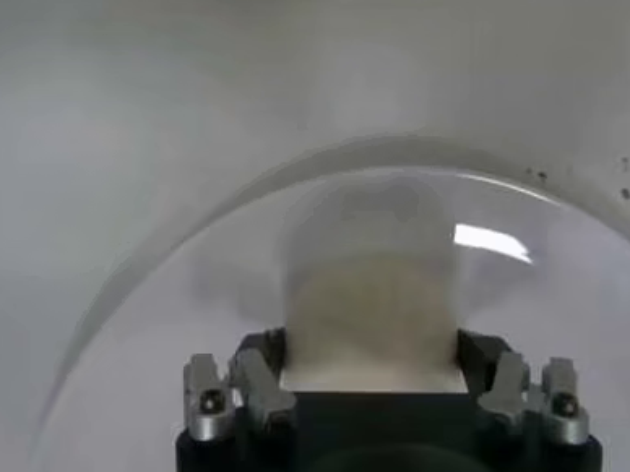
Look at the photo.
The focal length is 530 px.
- How far away does the surface at [250, 192] sit from the point where this was shot? In cm, please. Just the number.
= 25.8
- Which has the larger distance to the camera, the surface at [281, 128] or the surface at [57, 459]?
= surface at [281, 128]
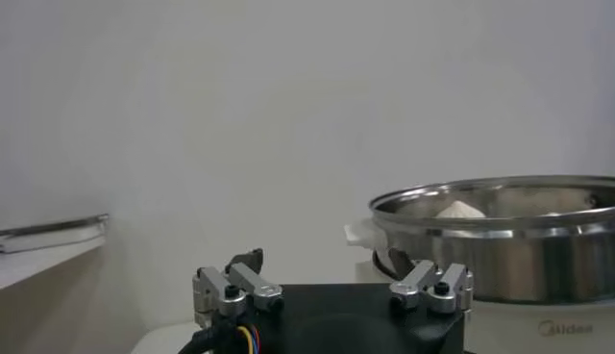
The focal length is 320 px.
- How far away does the steamer at [509, 236] sit from the point where this was shot? In cm, please. Just the number.
= 25.0
- Which has the larger distance to the camera, the surface at [442, 39] or the surface at [580, 279]?
= surface at [442, 39]
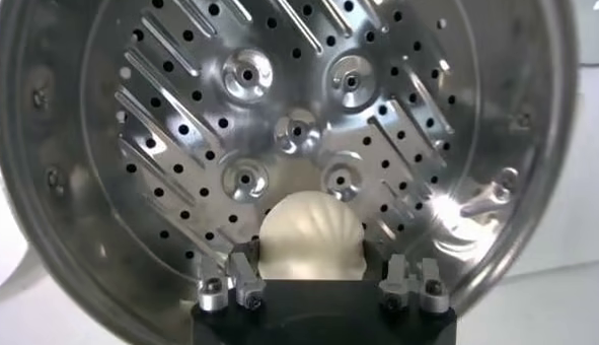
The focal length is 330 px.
- How far away does the steamer floor at [172, 104] sit from the point where this was shot? In cm, please. Just the number.
= 22.1
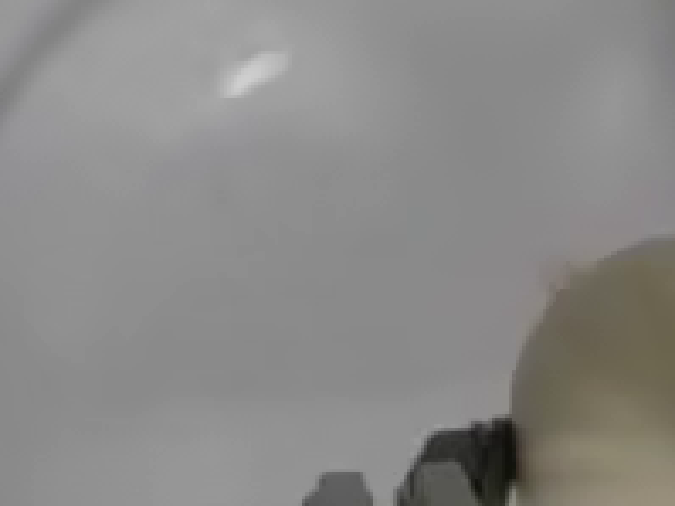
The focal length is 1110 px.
- How far away does the plate at [184, 273] sit from the point where this was shot? In cm, please. Just the number.
= 37.6
